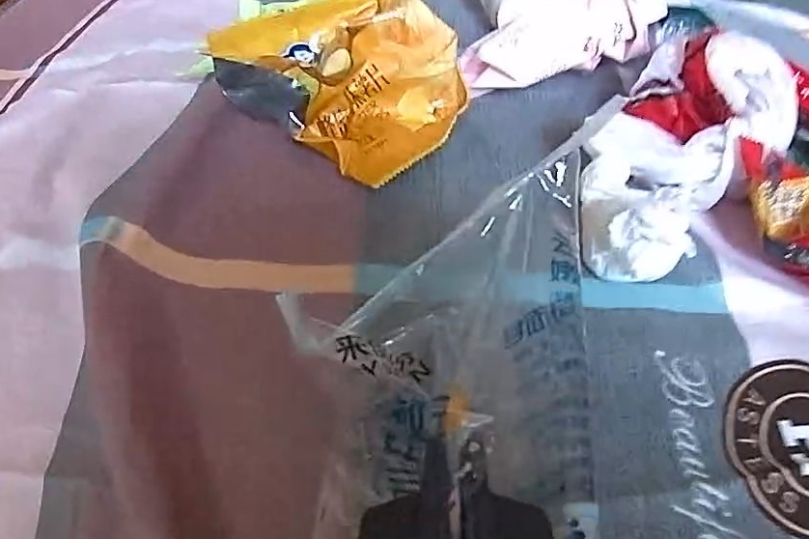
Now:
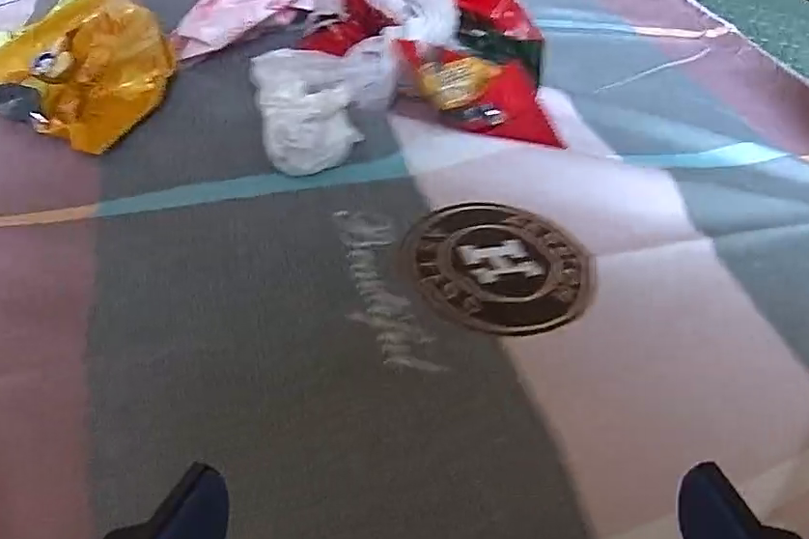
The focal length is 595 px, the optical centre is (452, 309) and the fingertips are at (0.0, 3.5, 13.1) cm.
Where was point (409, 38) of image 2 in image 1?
[754, 138]
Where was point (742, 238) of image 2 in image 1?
out of view
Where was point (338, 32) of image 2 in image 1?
[673, 105]
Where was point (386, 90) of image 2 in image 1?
[717, 195]
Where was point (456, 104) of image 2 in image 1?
[782, 229]
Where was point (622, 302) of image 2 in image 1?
out of view
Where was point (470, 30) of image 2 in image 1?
[800, 133]
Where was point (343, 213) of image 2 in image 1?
[662, 353]
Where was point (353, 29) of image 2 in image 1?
[686, 105]
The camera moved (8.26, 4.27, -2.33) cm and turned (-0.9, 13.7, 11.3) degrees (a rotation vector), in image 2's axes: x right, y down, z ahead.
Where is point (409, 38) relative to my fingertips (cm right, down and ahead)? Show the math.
In image 1: (754, 138)
Lens distortion: too large to triangulate
Depth ~ 28.0 cm
Right of the camera ~ -2.1 cm
Down from the camera ~ -13.8 cm
Offset = (right, down, depth) - fingertips = (-2.1, -13.8, 28.0) - (0.0, 3.5, 13.1) = (-2.1, -17.3, 14.9) cm
Would closing now pinch that exact spot? no
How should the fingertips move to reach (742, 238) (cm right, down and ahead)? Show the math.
In image 1: out of view, so can't triangulate
Depth ~ 28.6 cm
Right of the camera ~ 15.4 cm
Down from the camera ~ -3.8 cm
Offset = (right, down, depth) - fingertips = (15.4, -3.8, 28.6) - (0.0, 3.5, 13.1) = (15.4, -7.3, 15.5) cm
Would closing now pinch that exact spot? no
